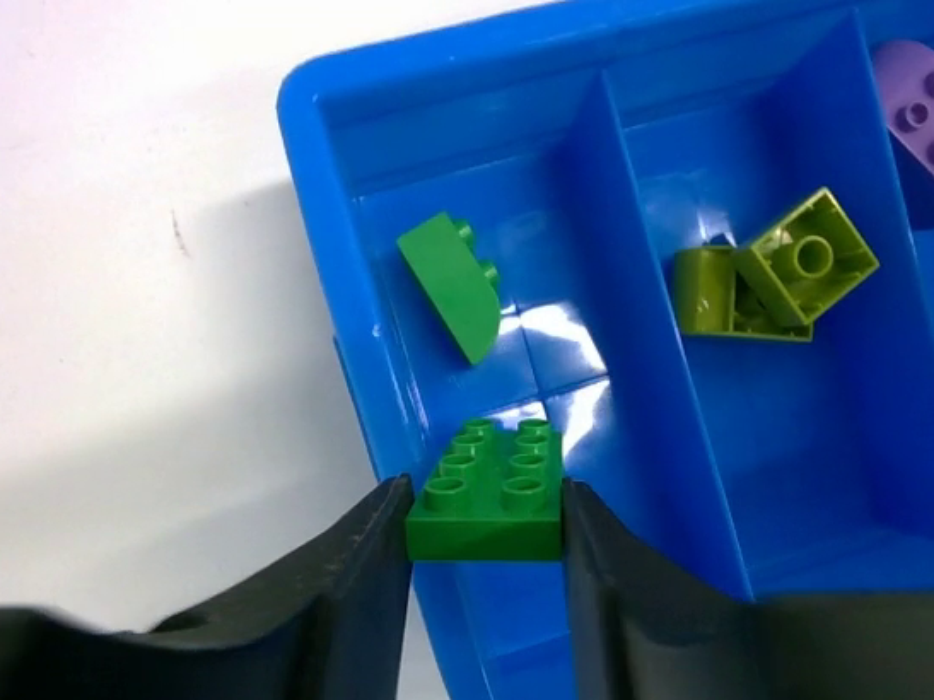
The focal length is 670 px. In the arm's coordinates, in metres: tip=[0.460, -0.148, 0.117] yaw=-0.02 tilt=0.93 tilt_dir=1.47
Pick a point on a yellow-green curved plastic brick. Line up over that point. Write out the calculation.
Yellow-green curved plastic brick: pixel (811, 256)
Spot straight below the gripper: (486, 493)
Gap right in the picture ≈ 0.109 m
Gap up in the picture ≈ 0.071 m
Picture right, in the arm's axes = (cos(yaw), sin(yaw)) = (cos(-0.02), sin(-0.02)) = (1.000, -0.020)
Picture up, in the arm's axes = (-sin(yaw), cos(yaw)) = (0.020, 1.000)
Move = gap right × picture right + gap up × picture up = 0.109 × (1.000, -0.020) + 0.071 × (0.020, 1.000) = (0.110, 0.069) m
Goal = tip + move = (0.460, -0.148) + (0.110, 0.069) = (0.570, -0.079) m
Length of the move = √(0.110² + 0.069²) = 0.130 m
Lined up already (within 0.02 m)? 0.130 ≥ 0.02, so no
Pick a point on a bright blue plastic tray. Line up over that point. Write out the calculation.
Bright blue plastic tray: pixel (603, 137)
Spot straight below the gripper: (486, 493)
Gap right in the picture ≈ 0.039 m
Gap up in the picture ≈ 0.107 m
Picture right, in the arm's axes = (cos(yaw), sin(yaw)) = (cos(-0.02), sin(-0.02)) = (1.000, -0.020)
Picture up, in the arm's axes = (-sin(yaw), cos(yaw)) = (0.020, 1.000)
Move = gap right × picture right + gap up × picture up = 0.039 × (1.000, -0.020) + 0.107 × (0.020, 1.000) = (0.041, 0.106) m
Goal = tip + move = (0.460, -0.148) + (0.041, 0.106) = (0.501, -0.042) m
Length of the move = √(0.041² + 0.106²) = 0.114 m
Lined up already (within 0.02 m)? 0.114 ≥ 0.02, so no
